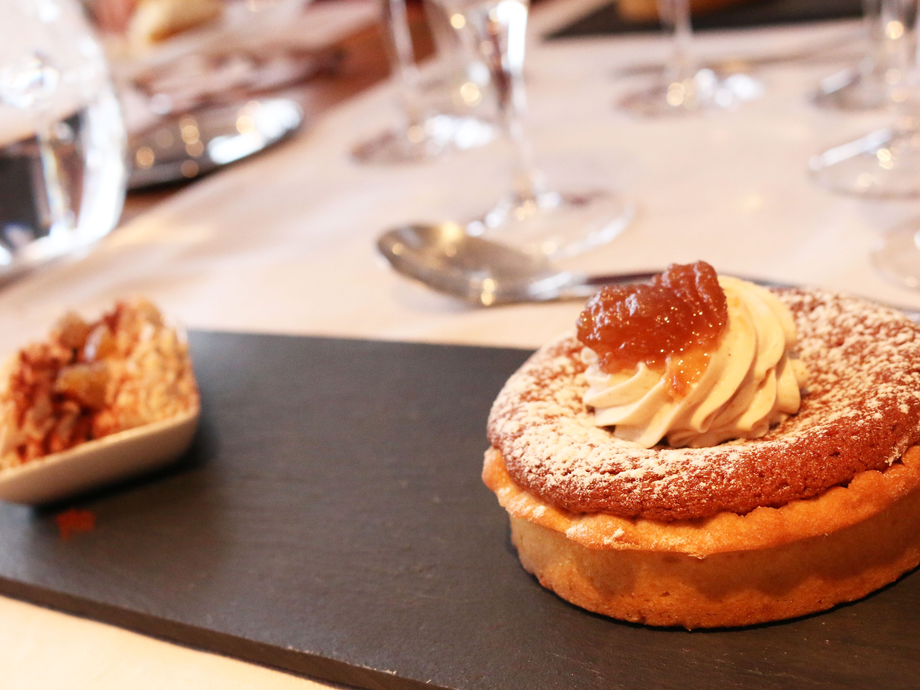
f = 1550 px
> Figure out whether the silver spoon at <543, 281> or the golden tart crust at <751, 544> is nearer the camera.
the golden tart crust
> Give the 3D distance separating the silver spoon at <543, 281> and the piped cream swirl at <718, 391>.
about 13.2 cm
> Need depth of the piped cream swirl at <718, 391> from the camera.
about 28.6 cm
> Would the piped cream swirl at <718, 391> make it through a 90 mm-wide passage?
yes
